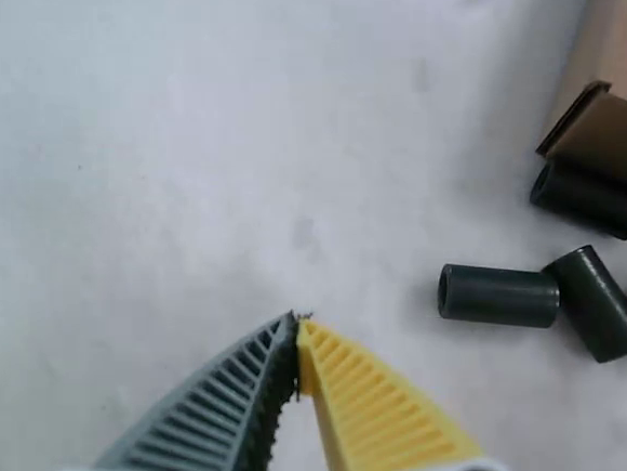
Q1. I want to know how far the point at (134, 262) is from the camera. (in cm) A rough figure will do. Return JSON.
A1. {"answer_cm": 17}

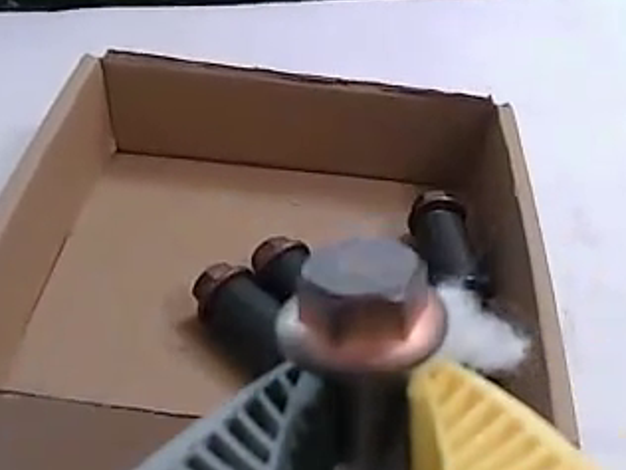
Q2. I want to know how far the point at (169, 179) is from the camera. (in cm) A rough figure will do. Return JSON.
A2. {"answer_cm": 34}

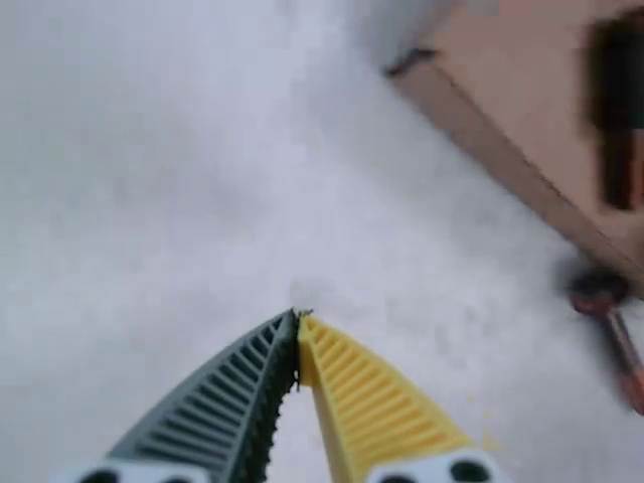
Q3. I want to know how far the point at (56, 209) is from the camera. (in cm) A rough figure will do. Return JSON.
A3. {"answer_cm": 16}

